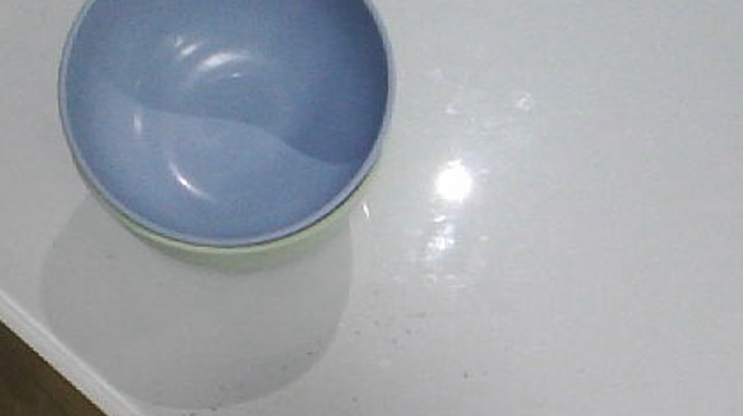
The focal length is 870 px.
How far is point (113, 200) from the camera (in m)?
0.342
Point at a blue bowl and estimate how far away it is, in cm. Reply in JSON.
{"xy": [225, 78], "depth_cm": 40.4}
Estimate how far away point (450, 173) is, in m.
0.423
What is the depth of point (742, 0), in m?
0.471
